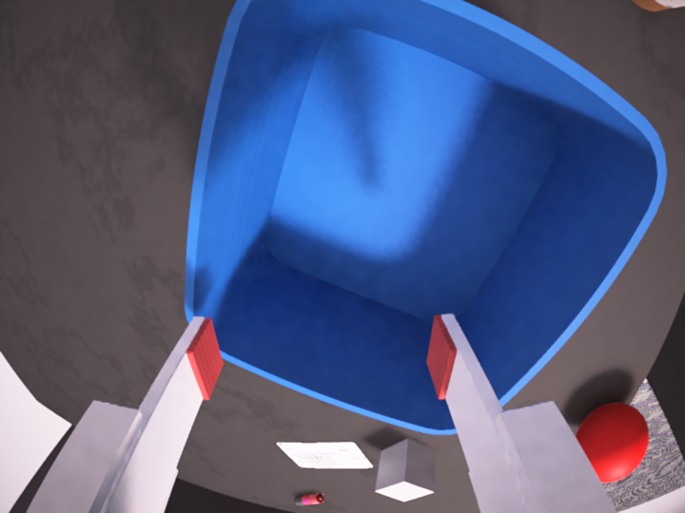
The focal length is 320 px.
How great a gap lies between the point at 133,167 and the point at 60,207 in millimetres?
117

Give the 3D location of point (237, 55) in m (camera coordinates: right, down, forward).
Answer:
(-0.026, -0.051, 0.068)

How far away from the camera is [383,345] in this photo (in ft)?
0.488

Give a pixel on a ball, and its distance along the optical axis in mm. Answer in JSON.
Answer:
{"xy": [614, 440], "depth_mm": 145}

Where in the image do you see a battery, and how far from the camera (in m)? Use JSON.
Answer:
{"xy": [309, 499], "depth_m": 0.339}

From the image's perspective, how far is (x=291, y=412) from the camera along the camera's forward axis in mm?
252

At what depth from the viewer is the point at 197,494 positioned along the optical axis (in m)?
0.600

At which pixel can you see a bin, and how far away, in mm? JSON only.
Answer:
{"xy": [406, 198], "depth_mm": 146}

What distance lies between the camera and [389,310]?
0.568ft

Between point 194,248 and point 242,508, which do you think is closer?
point 194,248

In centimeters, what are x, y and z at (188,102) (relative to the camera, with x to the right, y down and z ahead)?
(-8.1, -8.2, 14.5)

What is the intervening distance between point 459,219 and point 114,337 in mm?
329

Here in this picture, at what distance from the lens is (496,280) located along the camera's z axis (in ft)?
0.471

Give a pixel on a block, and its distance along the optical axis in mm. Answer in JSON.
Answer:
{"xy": [406, 470], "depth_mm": 214}

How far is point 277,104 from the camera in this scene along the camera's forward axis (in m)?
0.108

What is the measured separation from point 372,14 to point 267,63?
3.6 cm

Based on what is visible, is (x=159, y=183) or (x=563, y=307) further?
(x=159, y=183)

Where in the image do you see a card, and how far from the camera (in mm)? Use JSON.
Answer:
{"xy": [326, 454], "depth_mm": 279}

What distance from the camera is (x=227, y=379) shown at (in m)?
0.248

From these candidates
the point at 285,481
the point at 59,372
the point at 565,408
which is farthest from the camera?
the point at 59,372

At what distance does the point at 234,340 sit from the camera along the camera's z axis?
122 millimetres

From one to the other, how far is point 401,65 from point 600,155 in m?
0.086
